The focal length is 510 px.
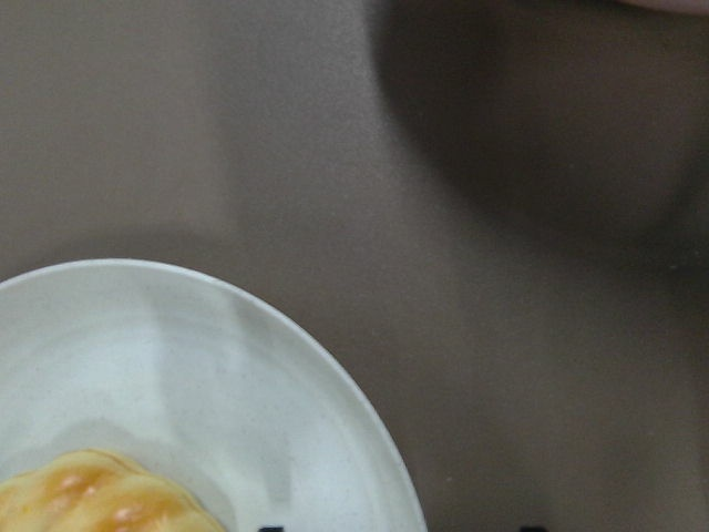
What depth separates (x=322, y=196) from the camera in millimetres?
175

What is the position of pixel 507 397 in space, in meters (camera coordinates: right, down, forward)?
(0.049, 0.043, 0.165)

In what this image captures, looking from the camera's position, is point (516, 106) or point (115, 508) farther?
point (516, 106)

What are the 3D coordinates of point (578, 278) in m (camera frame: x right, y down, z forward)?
(0.071, 0.005, 0.164)

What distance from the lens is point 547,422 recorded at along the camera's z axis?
16.3cm

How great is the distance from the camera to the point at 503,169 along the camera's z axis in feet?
0.552

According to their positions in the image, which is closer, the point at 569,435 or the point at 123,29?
the point at 569,435

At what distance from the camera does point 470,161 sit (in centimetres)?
17.0

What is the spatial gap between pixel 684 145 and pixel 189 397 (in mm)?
179

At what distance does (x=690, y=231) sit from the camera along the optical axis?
161 mm

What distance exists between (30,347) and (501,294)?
157 millimetres

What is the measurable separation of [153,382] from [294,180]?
8.3 centimetres

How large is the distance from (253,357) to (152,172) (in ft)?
0.252

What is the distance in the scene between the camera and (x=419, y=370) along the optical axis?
16.9 cm

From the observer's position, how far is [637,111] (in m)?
0.164

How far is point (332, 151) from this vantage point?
176 millimetres

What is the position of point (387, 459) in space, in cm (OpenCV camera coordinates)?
(0.9, 5.8, 15.3)

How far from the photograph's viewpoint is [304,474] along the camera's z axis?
16.3 cm

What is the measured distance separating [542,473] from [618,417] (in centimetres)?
3.0

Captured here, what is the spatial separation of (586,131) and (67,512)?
0.644ft
